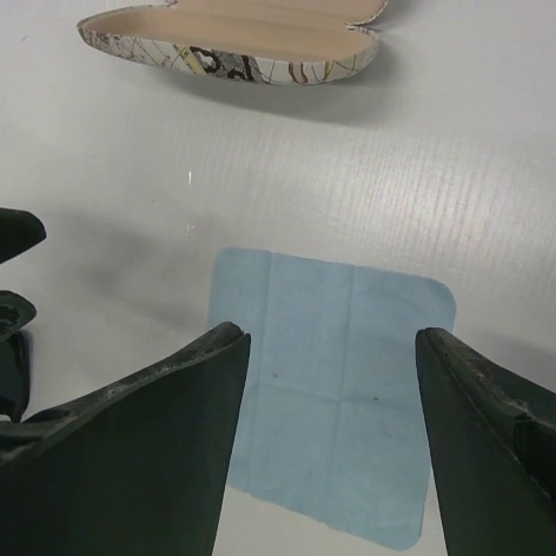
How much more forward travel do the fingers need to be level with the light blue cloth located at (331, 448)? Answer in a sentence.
The along-axis distance from the fingertips to the light blue cloth located at (331, 448) works out to 0.2 in.
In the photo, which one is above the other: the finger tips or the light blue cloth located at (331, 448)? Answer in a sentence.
In the photo, the finger tips are above the light blue cloth located at (331, 448).
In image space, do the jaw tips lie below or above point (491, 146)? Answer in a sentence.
The jaw tips appear below point (491, 146) in the picture.
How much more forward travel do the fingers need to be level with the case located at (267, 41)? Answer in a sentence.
The along-axis distance from the fingertips to the case located at (267, 41) works out to 6.8 in.
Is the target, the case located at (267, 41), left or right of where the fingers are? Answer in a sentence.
With the gripper as reference, the case located at (267, 41) sits to the left.
